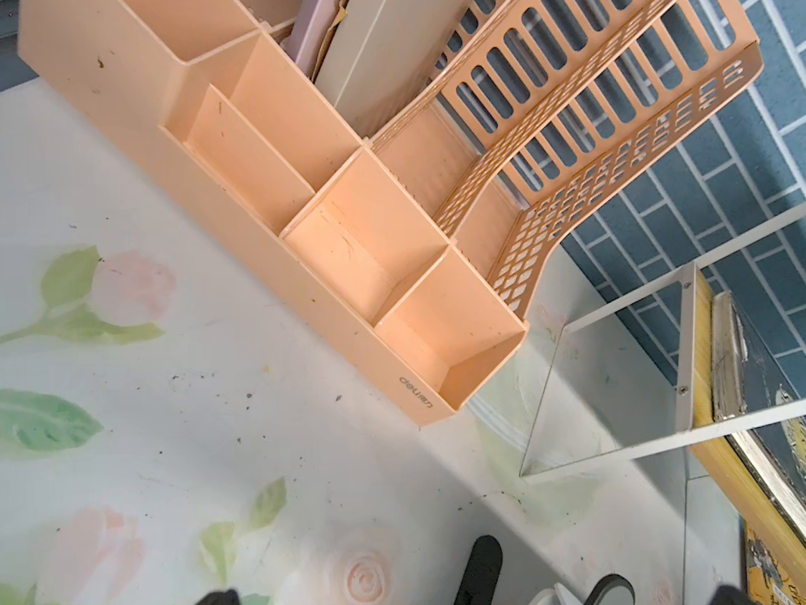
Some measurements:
Input: Is the worn black book positioned to the left or right of the gripper in this frame?
Output: right
Input: What's the range from the camera to the worn black book (cm)? No need to be exact.
Output: 38
